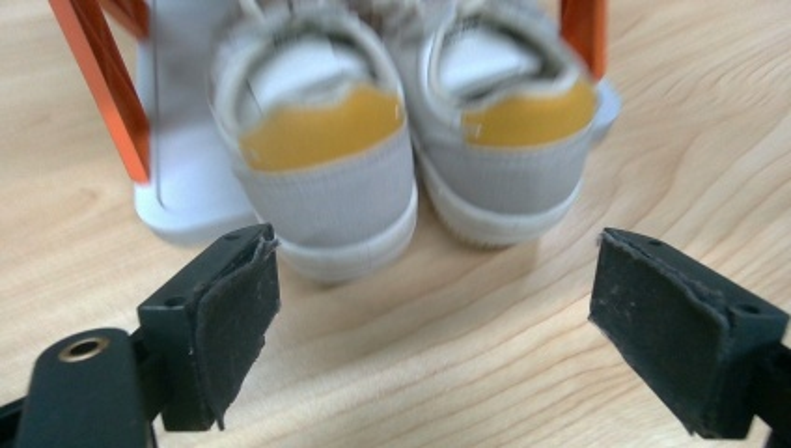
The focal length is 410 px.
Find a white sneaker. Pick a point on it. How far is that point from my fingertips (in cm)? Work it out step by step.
Where the fingertips would meet: pixel (430, 251), depth ≈ 11.4 cm
White sneaker: pixel (308, 107), depth ≈ 10.8 cm
Forward = object depth − fingertip depth = 10.8 − 11.4 = -0.6 cm
Right of the fingertips ≈ -3.3 cm
Down from the fingertips ≈ -3.9 cm
Total distance = √(forward² + right² + down²) = √((-0.6)² + (-3.3)² + (-3.9)²) = 5.1 cm
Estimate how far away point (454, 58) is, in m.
0.144
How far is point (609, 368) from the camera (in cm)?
15.3
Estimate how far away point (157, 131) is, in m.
0.200
